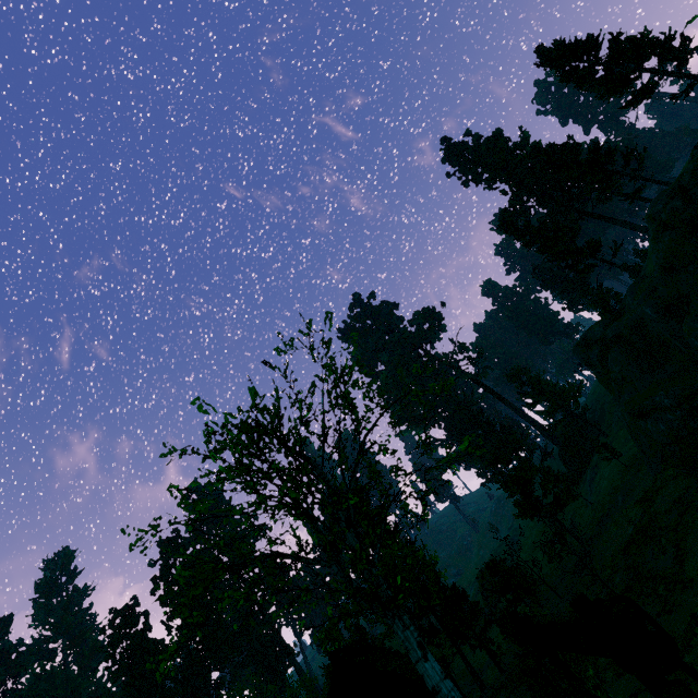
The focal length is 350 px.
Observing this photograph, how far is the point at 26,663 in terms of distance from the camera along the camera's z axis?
72688mm

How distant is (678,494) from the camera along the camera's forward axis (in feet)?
70.8

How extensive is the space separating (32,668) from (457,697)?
102 meters

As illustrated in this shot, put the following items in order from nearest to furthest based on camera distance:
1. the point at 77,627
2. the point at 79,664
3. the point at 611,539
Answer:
the point at 611,539, the point at 79,664, the point at 77,627

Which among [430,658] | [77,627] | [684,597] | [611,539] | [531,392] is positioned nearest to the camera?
[430,658]

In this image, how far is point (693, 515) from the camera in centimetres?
1739

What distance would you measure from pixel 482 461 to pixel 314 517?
60368 mm

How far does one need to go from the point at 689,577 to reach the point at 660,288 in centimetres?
2310

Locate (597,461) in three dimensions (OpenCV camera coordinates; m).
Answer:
(34.28, 15.60, 48.22)

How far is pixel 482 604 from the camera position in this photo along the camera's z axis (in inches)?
2392

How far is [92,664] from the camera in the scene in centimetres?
7400

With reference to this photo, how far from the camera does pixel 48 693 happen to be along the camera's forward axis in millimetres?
67875

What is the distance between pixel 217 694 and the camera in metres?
61.4

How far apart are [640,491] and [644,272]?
20.5 metres

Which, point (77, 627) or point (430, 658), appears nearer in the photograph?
point (430, 658)

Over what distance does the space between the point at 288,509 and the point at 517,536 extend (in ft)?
236

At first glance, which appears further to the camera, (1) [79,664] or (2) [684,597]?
(1) [79,664]

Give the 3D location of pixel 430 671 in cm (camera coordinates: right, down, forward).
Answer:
(234, 927, 1004)

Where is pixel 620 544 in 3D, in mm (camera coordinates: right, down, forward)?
(19912, 14383, 25641)

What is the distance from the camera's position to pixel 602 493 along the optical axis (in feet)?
121

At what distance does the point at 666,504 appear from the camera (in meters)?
22.4

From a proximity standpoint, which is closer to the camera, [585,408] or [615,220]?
[615,220]

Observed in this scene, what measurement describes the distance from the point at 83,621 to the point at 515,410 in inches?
4074
